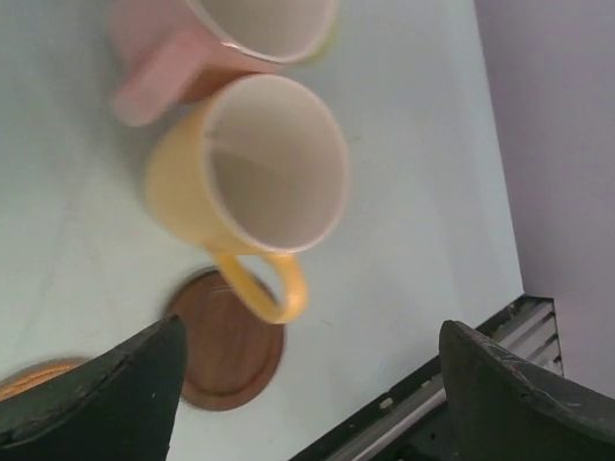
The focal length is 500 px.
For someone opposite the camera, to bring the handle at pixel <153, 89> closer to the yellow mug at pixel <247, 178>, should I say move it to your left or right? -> Left
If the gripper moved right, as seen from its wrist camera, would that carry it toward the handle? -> No
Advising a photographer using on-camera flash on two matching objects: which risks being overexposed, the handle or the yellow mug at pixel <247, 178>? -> The handle
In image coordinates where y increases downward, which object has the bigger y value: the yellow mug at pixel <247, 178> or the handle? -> The yellow mug
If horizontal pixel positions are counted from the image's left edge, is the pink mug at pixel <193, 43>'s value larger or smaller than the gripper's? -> Smaller
